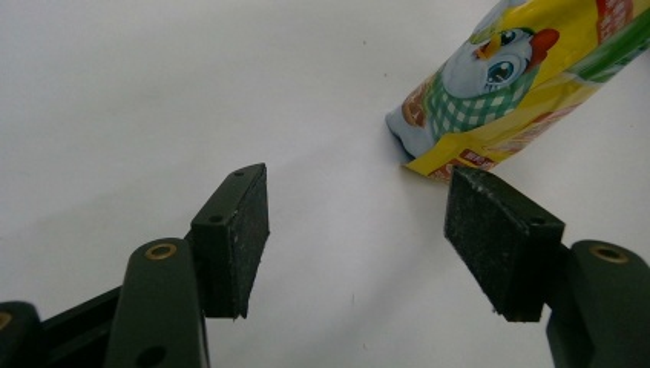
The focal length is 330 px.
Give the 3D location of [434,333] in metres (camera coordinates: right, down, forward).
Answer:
(0.054, 0.073, 0.162)

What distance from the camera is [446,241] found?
7.28 inches

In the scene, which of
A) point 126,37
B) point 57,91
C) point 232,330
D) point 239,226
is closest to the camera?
point 239,226

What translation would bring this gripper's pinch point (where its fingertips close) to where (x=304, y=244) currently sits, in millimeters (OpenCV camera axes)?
(-20, 27, 50)

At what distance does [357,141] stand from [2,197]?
0.544ft

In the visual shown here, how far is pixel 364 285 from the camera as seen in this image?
0.16 meters

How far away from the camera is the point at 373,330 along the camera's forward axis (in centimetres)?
15.4

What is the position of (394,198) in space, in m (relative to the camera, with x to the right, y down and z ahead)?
(0.039, 0.008, 0.186)

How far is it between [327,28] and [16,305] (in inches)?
8.63

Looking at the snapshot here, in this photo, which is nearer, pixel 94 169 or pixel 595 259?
pixel 595 259

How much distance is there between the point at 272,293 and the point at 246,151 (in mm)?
73

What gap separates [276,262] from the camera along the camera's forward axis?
0.505 feet

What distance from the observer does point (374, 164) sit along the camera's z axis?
0.629ft

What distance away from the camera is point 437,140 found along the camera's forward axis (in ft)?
0.52

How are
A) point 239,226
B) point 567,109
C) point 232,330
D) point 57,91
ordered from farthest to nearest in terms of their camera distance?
1. point 57,91
2. point 232,330
3. point 567,109
4. point 239,226

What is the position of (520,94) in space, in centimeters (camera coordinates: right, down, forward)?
(7.0, -3.2, 11.9)

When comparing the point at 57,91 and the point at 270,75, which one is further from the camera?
the point at 270,75

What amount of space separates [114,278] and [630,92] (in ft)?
1.38

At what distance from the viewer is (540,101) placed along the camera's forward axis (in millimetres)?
113

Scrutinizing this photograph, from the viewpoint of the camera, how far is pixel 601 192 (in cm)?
24.0

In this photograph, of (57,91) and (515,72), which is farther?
(57,91)

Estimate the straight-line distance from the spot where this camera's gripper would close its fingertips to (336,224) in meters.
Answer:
0.06

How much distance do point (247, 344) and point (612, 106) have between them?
347 mm

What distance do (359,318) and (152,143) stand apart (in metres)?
0.13

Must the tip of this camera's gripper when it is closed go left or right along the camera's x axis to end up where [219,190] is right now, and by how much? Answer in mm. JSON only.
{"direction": "left", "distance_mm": 38}

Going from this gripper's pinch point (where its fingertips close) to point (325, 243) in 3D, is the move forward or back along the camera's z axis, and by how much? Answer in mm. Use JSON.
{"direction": "forward", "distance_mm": 53}

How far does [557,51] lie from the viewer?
11.2 cm
